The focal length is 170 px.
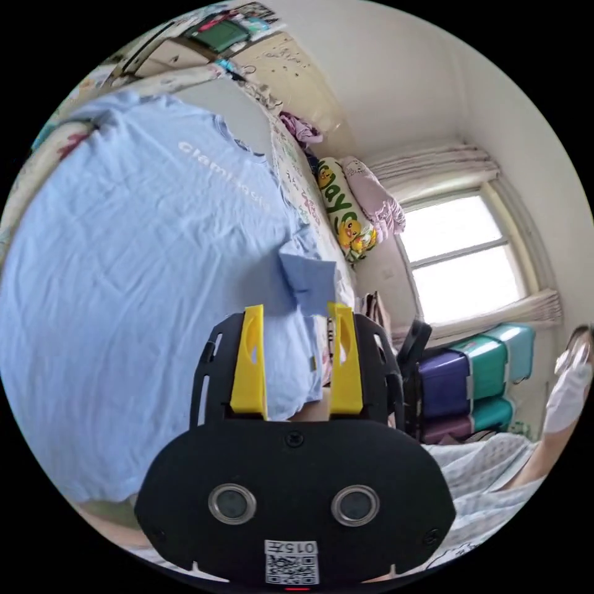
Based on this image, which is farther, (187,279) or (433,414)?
(433,414)

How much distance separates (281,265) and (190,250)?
0.259m

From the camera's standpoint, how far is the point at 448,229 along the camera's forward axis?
5.485 ft

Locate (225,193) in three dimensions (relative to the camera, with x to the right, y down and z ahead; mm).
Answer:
(-169, -246, 324)

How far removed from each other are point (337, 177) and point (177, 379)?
1905 mm

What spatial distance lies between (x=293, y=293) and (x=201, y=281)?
0.909 feet

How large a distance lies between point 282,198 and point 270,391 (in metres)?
0.653

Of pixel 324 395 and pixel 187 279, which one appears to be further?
pixel 324 395

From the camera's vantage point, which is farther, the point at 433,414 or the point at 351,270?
the point at 351,270

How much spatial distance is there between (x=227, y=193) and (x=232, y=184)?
5.2cm

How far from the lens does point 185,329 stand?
0.196 m

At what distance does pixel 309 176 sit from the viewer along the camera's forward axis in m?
1.312

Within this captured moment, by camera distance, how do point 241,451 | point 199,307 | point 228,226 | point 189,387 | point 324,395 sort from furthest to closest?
point 324,395 > point 228,226 > point 199,307 > point 189,387 > point 241,451

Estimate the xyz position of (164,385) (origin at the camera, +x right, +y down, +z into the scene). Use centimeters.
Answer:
(-15.7, 9.6, 14.9)

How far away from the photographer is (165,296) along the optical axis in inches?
7.12

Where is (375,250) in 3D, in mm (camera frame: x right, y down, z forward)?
(903, -618, 1910)

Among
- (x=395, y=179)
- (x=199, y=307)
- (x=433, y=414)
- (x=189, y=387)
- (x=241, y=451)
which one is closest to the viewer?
(x=241, y=451)

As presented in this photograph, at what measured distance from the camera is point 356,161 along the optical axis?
1.418 metres

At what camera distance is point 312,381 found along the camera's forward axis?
0.473 m

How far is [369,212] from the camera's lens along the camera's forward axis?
129.0 centimetres

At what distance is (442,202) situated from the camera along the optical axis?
1.703 meters

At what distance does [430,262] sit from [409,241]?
398 millimetres

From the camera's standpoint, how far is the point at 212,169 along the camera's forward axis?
297 mm
